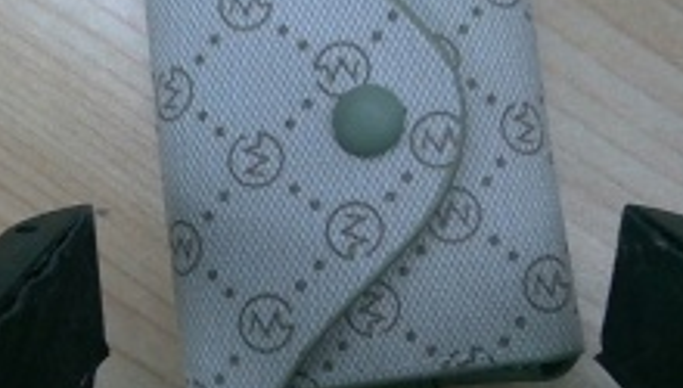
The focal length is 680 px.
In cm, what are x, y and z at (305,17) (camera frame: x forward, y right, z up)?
(10.2, -0.6, 2.7)

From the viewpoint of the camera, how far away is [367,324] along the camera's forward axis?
10.2cm

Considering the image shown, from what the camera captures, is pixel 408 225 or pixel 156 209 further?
pixel 156 209

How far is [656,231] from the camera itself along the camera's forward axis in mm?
84

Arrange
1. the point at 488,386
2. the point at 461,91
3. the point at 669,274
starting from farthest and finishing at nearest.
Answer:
the point at 488,386
the point at 461,91
the point at 669,274

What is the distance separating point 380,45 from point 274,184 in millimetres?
26

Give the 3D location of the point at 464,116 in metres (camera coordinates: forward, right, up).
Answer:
(0.101, 0.018, 0.011)

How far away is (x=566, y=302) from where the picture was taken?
0.105m

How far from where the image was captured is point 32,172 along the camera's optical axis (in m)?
0.125

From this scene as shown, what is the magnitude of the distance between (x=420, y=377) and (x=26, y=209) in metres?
0.079

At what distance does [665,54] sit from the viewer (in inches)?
5.09

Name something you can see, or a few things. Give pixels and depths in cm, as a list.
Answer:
- grey patterned key pouch [355, 122]: 9.9 cm

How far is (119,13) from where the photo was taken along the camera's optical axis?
0.419 ft

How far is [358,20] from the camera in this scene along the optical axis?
0.102 meters

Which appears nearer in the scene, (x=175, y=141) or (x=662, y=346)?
(x=662, y=346)

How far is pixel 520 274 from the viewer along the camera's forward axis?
0.103m

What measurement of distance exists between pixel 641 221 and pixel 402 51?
40 millimetres
